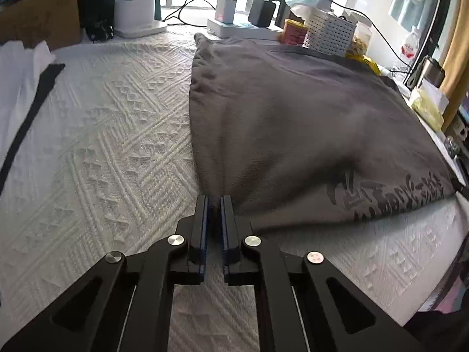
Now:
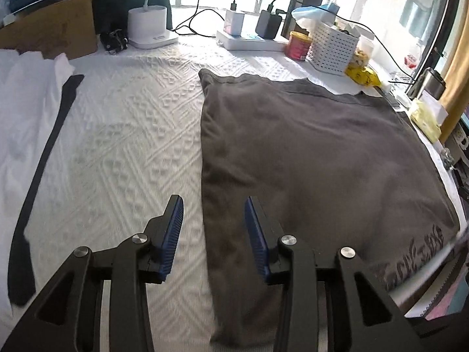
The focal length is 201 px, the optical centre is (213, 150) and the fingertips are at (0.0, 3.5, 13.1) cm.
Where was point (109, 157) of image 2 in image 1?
[81, 145]
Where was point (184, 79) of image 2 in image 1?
[172, 63]
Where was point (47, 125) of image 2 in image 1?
[19, 115]
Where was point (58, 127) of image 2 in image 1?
[31, 118]
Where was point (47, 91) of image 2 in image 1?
[23, 80]
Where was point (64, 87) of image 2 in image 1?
[42, 75]
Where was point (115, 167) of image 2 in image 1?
[87, 157]
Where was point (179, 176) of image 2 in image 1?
[163, 165]
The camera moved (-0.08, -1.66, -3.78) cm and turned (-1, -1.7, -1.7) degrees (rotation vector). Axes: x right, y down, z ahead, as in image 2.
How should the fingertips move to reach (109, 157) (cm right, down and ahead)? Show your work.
Same point in image 1: (81, 145)
Lens distortion: too large to triangulate
Depth by eye: about 18.3 cm
Right of the camera: about -10.6 cm
Down from the camera: about 0.7 cm
From the fingertips = (right, down, depth) - fingertips = (-10.6, 0.7, 18.3) - (0.0, 3.5, 13.1) = (-10.6, -2.8, 5.2) cm
Between the fingers? no
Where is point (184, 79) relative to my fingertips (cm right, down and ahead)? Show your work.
Same point in image 1: (172, 63)
Lens distortion: too large to triangulate
Depth by eye: about 28.6 cm
Right of the camera: about -4.4 cm
Down from the camera: about -10.6 cm
From the fingertips = (right, down, depth) - fingertips = (-4.4, -10.6, 28.6) - (0.0, 3.5, 13.1) = (-4.4, -14.1, 15.5) cm
Between the fingers? no
